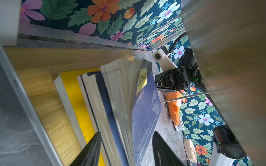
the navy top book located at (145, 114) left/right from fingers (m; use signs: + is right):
+0.03
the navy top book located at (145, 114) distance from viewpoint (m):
0.16
